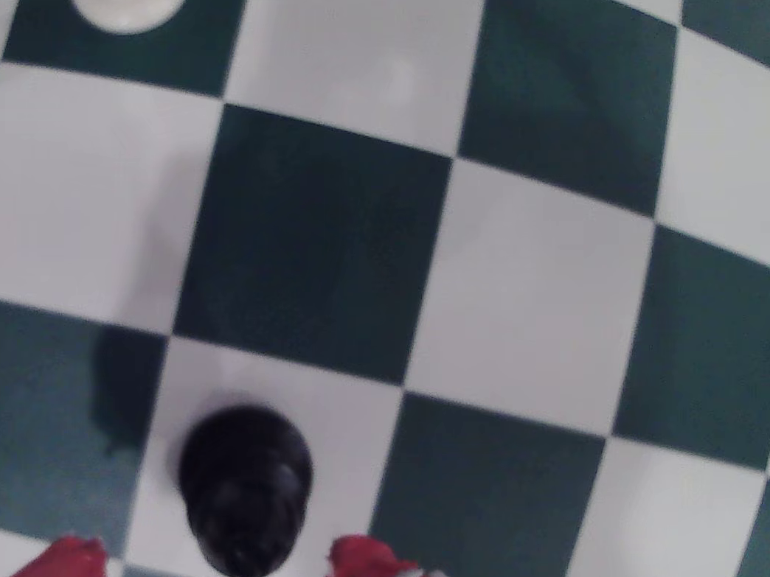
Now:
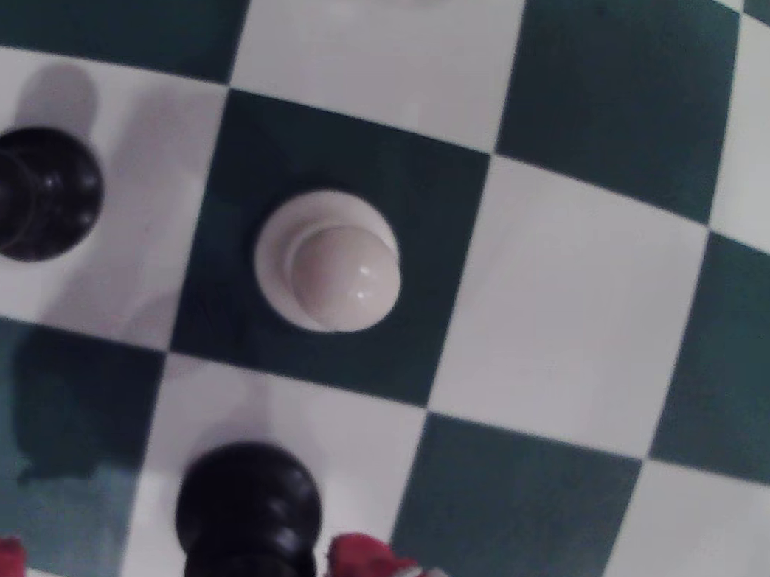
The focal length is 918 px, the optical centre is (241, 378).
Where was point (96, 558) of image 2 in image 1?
out of view
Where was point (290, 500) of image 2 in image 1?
on the gripper
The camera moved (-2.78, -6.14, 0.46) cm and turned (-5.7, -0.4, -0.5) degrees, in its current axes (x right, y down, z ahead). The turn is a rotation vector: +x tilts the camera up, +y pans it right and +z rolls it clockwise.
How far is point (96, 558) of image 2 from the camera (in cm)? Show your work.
Same point in image 1: out of view, so can't triangulate
Depth ≈ 13.3 cm
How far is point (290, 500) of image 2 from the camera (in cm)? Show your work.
Same point in image 1: it moves with the camera, so can't triangulate
Depth ≈ 12.0 cm
